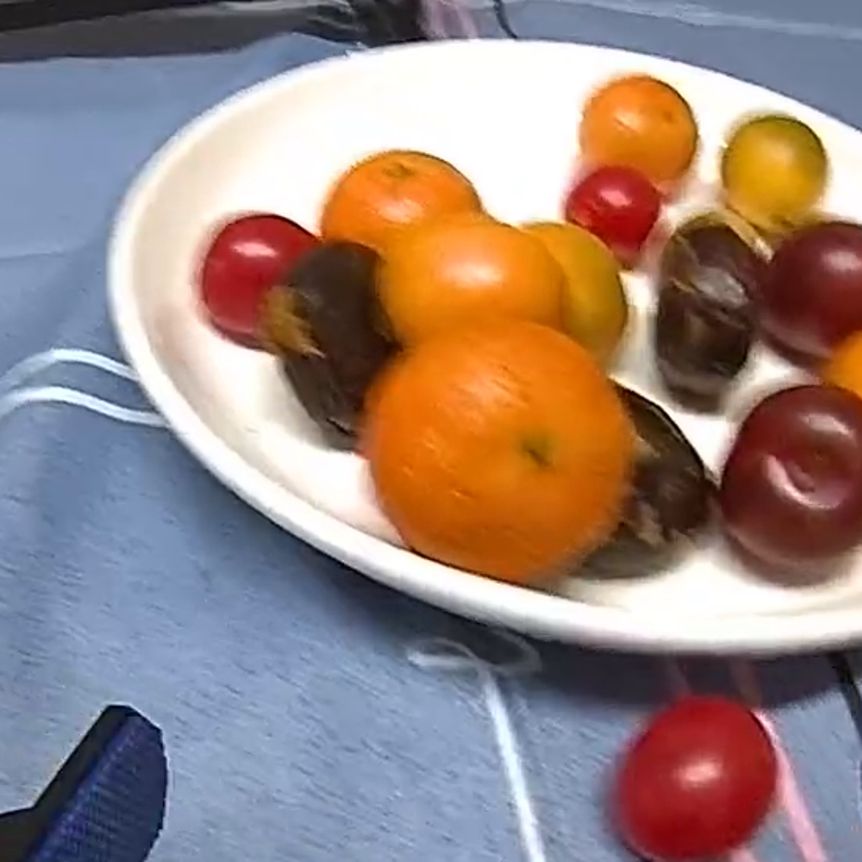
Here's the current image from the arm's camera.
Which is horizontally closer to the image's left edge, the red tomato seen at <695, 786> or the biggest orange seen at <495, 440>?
the biggest orange
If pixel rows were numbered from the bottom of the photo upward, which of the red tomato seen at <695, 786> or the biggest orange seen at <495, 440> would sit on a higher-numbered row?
the biggest orange
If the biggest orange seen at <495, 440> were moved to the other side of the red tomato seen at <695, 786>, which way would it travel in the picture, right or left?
right
